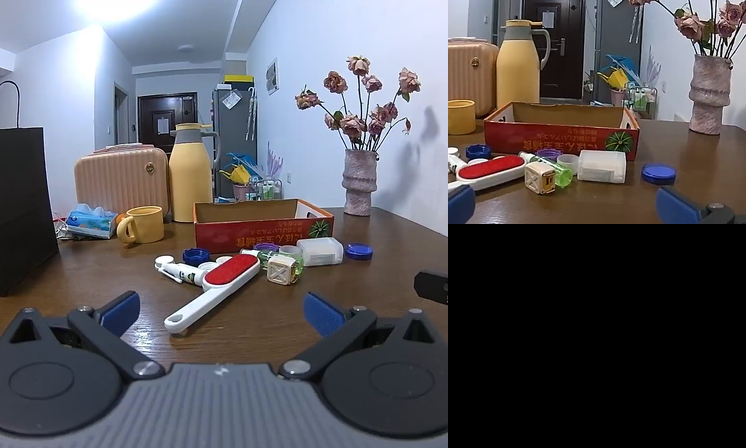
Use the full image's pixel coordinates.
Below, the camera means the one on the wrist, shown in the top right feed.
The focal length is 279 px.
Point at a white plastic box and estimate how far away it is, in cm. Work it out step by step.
Location: (602, 166)
Edge pixels: (577, 164), (626, 168)
Size in the image = √((626 - 577)² + (168 - 164)²) = 49 px
Actual size ≈ 8.4 cm
Distance from the camera = focal length · actual size / size in the image = 279 · 8.4 / 49 = 47.8 cm
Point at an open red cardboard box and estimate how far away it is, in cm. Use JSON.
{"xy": [562, 138], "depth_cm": 57.4}
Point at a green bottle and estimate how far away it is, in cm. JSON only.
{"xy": [559, 169], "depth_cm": 46.9}
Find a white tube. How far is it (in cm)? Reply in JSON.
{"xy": [452, 163], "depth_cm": 47.4}
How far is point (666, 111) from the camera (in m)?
2.03
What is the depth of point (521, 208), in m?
0.39
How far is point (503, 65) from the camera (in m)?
0.83
